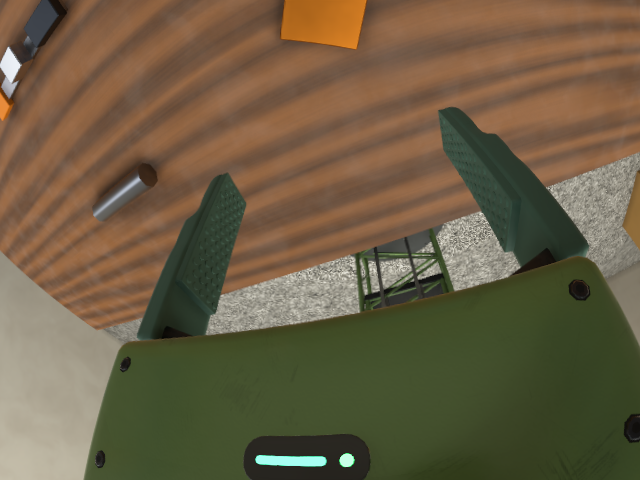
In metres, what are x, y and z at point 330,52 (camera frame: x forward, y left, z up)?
(0.267, -0.011, 0.189)

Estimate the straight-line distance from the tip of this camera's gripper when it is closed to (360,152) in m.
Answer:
0.223

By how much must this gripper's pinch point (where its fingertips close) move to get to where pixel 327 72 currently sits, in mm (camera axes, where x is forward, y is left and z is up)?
(142, -1, 134)

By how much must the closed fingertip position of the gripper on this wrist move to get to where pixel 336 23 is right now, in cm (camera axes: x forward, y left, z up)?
(9.4, -0.9, 16.3)

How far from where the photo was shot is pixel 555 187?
4.273ft

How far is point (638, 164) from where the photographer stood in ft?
3.650

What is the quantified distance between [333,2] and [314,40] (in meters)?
0.043

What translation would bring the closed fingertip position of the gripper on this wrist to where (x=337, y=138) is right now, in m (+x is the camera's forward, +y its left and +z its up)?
(0.197, -0.013, 0.078)

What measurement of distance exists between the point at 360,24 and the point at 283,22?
0.072 meters

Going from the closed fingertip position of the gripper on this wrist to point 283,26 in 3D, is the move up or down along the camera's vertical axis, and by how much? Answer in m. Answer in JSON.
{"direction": "up", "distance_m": 0.162}

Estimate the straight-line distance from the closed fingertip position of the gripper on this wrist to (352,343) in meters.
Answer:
0.109

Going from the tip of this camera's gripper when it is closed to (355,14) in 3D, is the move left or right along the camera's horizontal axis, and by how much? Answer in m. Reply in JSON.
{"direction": "right", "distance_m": 0.026}

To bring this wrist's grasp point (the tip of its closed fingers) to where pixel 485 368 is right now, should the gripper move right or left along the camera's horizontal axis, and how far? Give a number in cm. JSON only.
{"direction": "right", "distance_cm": 1.6}

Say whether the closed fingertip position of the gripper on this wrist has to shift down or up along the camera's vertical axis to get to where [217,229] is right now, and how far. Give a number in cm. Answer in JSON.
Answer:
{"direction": "down", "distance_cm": 3.4}

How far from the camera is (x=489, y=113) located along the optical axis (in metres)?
0.303

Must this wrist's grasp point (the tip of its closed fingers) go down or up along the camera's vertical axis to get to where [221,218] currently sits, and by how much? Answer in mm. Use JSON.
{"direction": "down", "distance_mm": 29}

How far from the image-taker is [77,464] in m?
1.594

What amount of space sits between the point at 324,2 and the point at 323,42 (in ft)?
0.134

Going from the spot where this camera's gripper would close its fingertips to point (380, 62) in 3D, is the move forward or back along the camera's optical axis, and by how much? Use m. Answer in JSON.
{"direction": "forward", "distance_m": 0.132}

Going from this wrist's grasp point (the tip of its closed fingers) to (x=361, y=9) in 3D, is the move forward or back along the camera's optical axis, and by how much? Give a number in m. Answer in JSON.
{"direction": "forward", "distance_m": 0.083}
